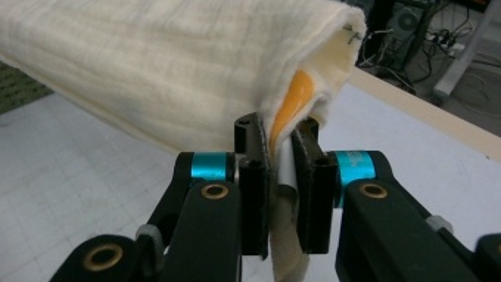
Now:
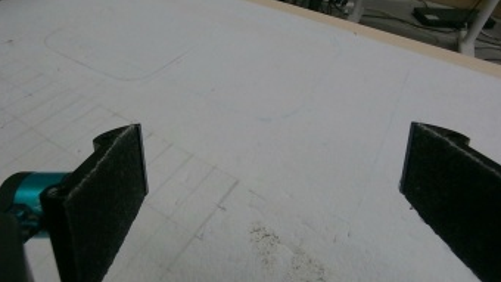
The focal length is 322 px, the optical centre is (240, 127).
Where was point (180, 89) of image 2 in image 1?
hidden
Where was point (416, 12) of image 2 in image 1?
out of view
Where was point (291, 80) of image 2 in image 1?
hidden
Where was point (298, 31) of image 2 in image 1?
[418, 145]
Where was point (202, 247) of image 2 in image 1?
out of view
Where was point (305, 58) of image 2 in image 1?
[426, 188]
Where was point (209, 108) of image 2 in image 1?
hidden
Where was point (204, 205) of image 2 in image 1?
out of view
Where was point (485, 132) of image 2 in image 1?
out of view
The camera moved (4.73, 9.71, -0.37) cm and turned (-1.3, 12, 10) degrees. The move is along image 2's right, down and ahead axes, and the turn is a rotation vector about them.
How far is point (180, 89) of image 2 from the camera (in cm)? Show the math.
In image 1: hidden, so can't triangulate
Depth by eye ~ 28.6 cm
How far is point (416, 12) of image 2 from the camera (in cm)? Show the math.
In image 1: out of view, so can't triangulate
Depth by eye ~ 194.5 cm
